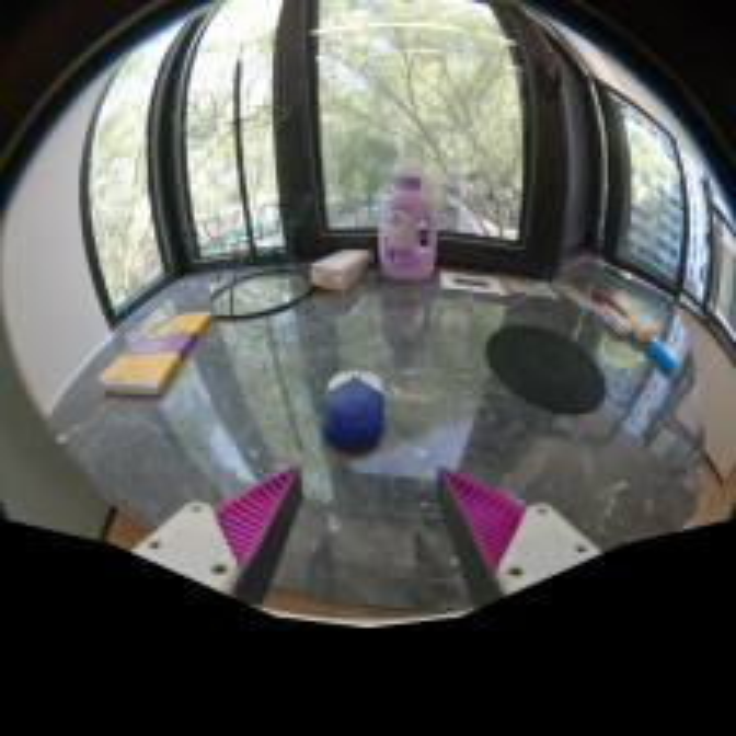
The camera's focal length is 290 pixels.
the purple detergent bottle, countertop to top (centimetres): 25.3
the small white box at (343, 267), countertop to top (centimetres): 5.6
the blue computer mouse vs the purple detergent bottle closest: blue computer mouse
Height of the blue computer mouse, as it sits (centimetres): 4.2
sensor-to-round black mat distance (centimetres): 37.2
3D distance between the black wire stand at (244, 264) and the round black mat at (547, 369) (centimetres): 83.8
